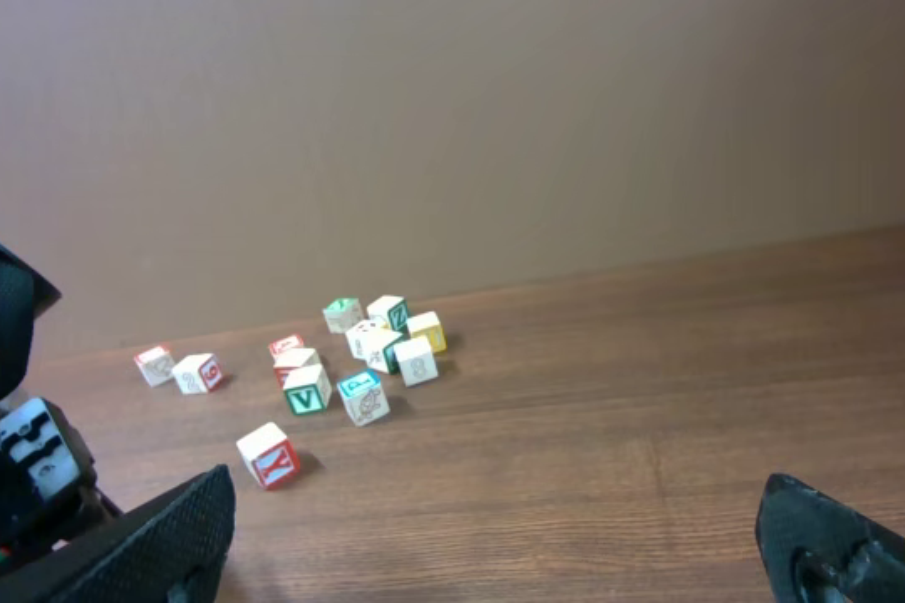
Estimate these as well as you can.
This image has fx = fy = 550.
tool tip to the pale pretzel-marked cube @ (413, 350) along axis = 13.5 in
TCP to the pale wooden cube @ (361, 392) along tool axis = 11.4 in
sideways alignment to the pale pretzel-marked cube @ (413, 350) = 2.9 in to the left
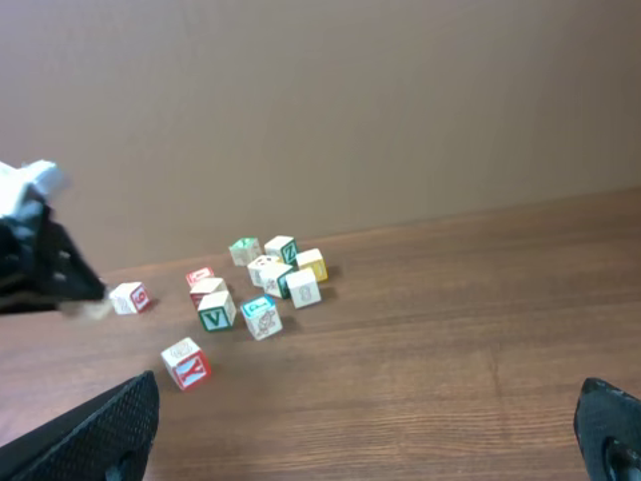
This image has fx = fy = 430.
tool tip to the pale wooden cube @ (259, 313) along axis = 11.4 in
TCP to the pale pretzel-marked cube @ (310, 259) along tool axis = 15.2 in
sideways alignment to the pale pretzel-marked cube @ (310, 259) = 2.7 in to the left
